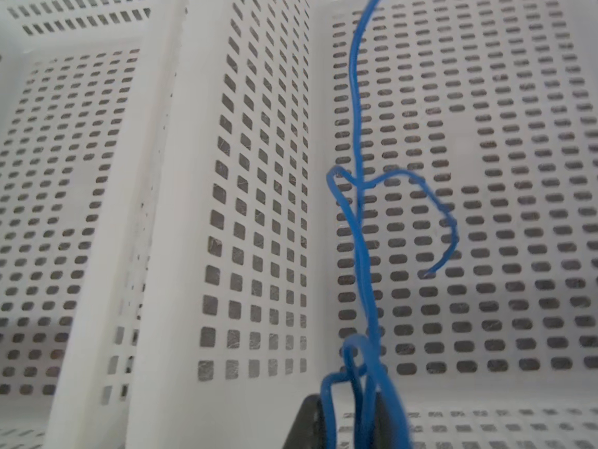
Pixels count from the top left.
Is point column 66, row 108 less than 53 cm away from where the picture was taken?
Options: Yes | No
Yes
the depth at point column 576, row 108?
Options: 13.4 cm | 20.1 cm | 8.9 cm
20.1 cm
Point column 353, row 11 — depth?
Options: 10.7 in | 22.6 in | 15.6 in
10.7 in
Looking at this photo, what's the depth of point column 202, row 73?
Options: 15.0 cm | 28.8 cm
15.0 cm
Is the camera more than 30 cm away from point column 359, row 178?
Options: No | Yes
No
